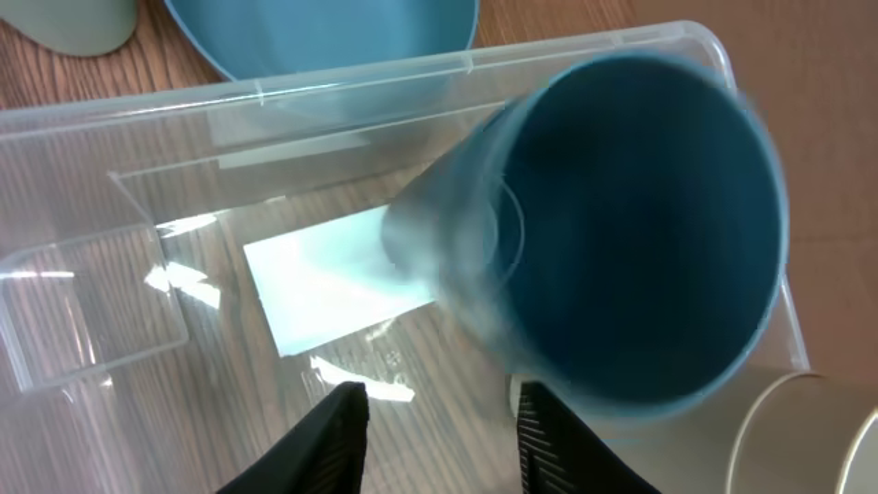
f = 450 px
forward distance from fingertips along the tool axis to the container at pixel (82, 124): 5.9 centimetres
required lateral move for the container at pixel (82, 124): left
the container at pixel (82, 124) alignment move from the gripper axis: left by 10.3 centimetres / up by 5.0 centimetres
